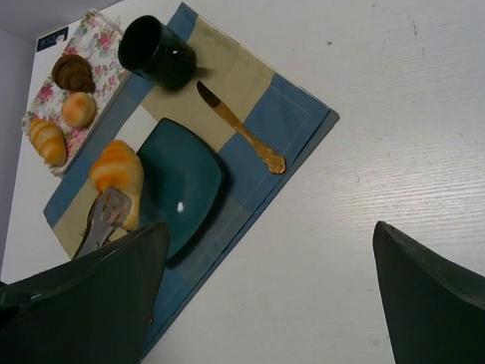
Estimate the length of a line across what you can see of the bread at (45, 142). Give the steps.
Actual span ≈ 5.8 cm
Opposite edges: (36, 149), (62, 132)
Span in the image = √((62 - 36)² + (149 - 132)²) = 31 px
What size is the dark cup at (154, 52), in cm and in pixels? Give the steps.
Actual span ≈ 11.5 cm
Opposite edges: (125, 33), (190, 76)
Span in the image = √((190 - 125)² + (76 - 33)²) = 78 px
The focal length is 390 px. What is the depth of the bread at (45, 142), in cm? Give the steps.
Distance = focal length × actual span / span in the image = 390 × 5.8 / 31 = 73.0 cm
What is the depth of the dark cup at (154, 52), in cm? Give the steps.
Distance = focal length × actual span / span in the image = 390 × 11.5 / 78 = 57.5 cm
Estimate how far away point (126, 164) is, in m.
0.538
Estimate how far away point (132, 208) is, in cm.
52.7
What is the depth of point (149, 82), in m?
0.668
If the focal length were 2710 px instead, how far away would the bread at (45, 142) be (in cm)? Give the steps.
Distance = focal length × actual span / span in the image = 2710 × 5.8 / 31 = 507.0 cm
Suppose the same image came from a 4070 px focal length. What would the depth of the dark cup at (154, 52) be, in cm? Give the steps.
Distance = focal length × actual span / span in the image = 4070 × 11.5 / 78 = 600.1 cm
